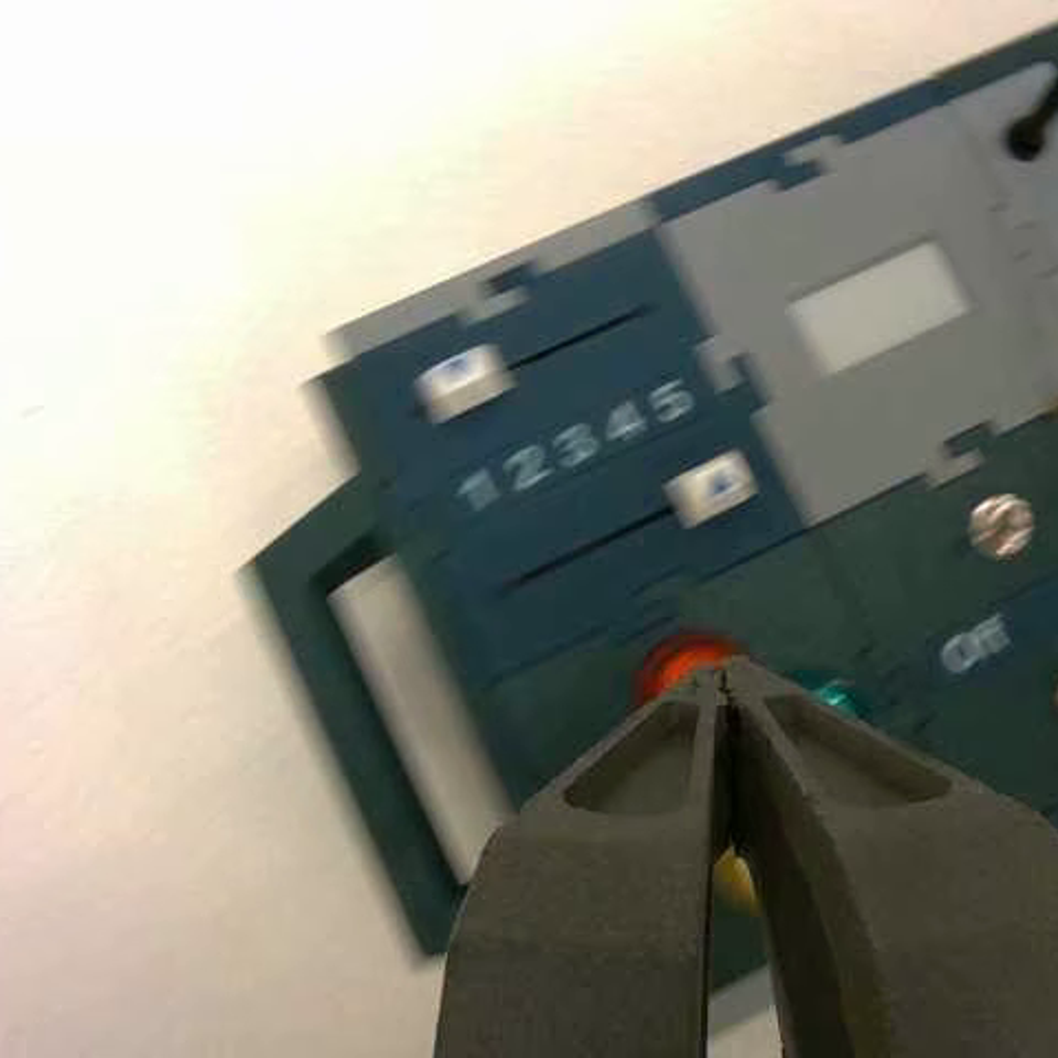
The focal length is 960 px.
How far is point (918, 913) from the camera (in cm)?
7.1
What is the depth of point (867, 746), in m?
0.101
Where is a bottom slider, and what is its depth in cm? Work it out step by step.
Pixel: (713, 490)
Edge pixels: (675, 508), (749, 469)
Size in pixels = sqrt((749 - 675)^2 + (508 - 469)^2) = 84 px
Physical size ≈ 2.4 cm
Depth = focal length * physical size / size in pixels = 960 * 2.4 / 84 = 27.4 cm
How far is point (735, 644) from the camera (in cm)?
26.1
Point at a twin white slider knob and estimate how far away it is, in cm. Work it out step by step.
Pixel: (457, 380)
Edge pixels: (422, 400), (502, 365)
Size in pixels = sqrt((502 - 422)^2 + (400 - 365)^2) = 87 px
Physical size ≈ 2.4 cm
Depth = focal length * physical size / size in pixels = 960 * 2.4 / 87 = 26.5 cm
